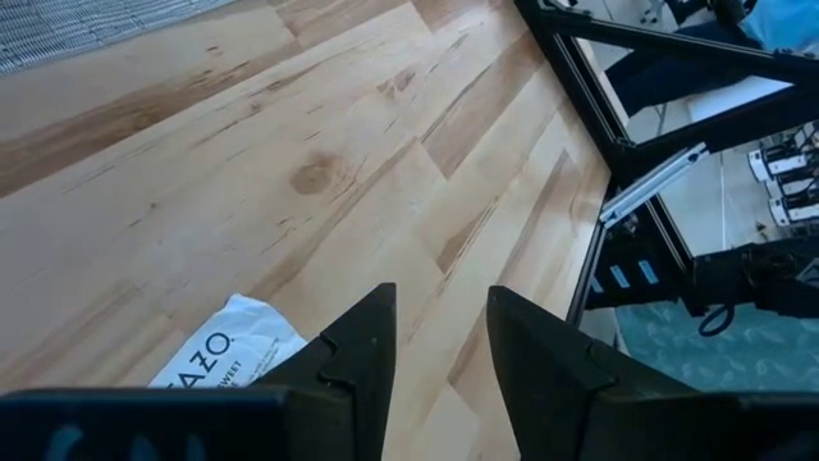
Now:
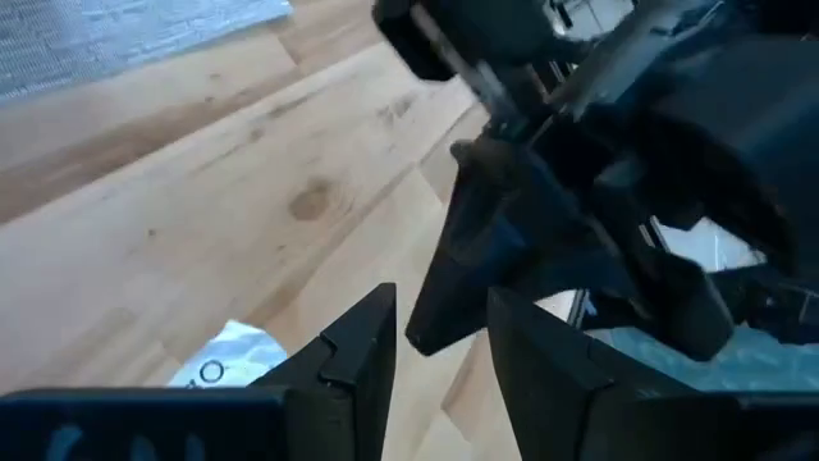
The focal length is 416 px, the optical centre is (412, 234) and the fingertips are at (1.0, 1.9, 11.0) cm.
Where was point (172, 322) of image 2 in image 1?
[177, 293]
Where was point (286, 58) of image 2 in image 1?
[284, 30]
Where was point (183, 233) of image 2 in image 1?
[185, 206]
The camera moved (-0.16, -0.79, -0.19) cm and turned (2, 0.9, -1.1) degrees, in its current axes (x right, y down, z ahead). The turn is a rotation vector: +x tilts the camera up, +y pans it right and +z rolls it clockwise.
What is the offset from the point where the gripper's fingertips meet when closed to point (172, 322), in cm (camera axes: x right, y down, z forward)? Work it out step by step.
Match in image 1: (177, 293)
Lens distortion: small
Without the rotation = (177, 293) rotated by (-2, -0.9, 1.1) degrees = (166, 304)
Shift in y = 304 - 322 = -18 px
Pixels from centre = 304 - 234 = 70 px
Depth = (focal length * move down - pixels from centre * move ahead) / shift = (416 * (-0.79) - 70 * (-0.19)) / (-18) = (-328.64 - (-13.3)) / (-18) = -315.34 / (-18) = 17.5 cm
Right of the camera ≈ -10.2 cm
Down from the camera ≈ 3.8 cm
From the fingertips = (right, down, depth) - fingertips = (-10.2, 3.8, 17.5) - (1.0, 1.9, 11.0) = (-11.2, 1.9, 6.5) cm
If I closed now, would that point be between the fingertips? no
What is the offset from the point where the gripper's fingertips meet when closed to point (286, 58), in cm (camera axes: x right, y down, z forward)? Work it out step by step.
Match in image 1: (284, 30)
Lens distortion: small
Without the rotation = (284, 30) rotated by (-2, -0.9, 1.1) degrees = (283, 44)
Shift in y = 44 - 58 = -14 px
Pixels from centre = 44 - 234 = -190 px
Depth = (focal length * move down - pixels from centre * move ahead) / shift = (416 * (-0.79) - (-190) * (-0.19)) / (-14) = (-328.64 - 36.1) / (-14) = -364.74 / (-14) = 26.1 cm
Right of the camera = (x - centre x) * depth / focal length = (286 - 412) * 26.1 / 416 = -7.9 cm
Down from the camera = (y - centre y) * depth / focal length = (58 - 234) * 26.1 / 416 = -11.0 cm
From the fingertips = (right, down, depth) - fingertips = (-7.9, -11.0, 26.1) - (1.0, 1.9, 11.0) = (-8.9, -12.9, 15.1) cm
If I closed now, would that point be between the fingertips? no
